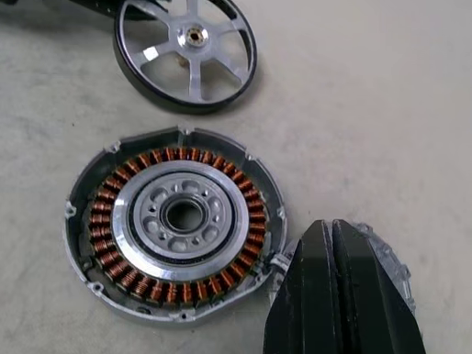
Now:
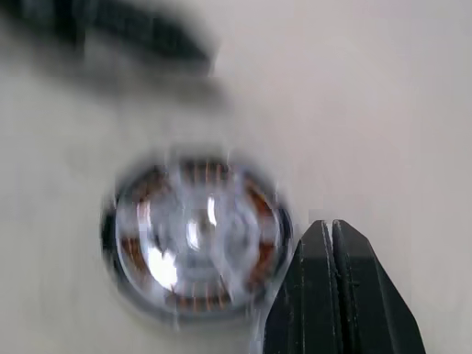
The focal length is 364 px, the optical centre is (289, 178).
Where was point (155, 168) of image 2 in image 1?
moved
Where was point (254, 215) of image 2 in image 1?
moved
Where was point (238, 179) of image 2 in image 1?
moved
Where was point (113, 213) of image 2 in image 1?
moved
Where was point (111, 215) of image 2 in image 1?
moved
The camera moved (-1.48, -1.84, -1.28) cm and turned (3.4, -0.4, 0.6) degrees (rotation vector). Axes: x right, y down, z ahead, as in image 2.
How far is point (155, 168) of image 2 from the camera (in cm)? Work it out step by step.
In image 1: it moved, so can't triangulate
Depth ≈ 18.7 cm
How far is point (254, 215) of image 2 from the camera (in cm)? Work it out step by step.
In image 1: it moved, so can't triangulate
Depth ≈ 18.5 cm
